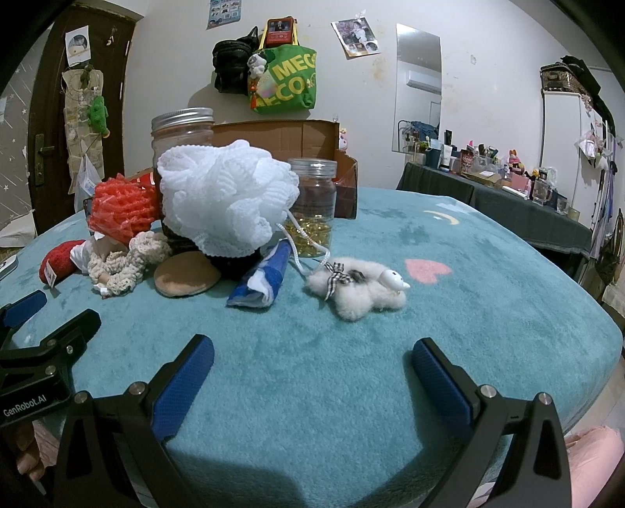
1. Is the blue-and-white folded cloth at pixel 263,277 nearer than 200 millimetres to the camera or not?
yes
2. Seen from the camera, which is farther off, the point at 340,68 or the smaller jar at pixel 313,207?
the point at 340,68
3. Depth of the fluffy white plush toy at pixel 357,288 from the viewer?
136 millimetres
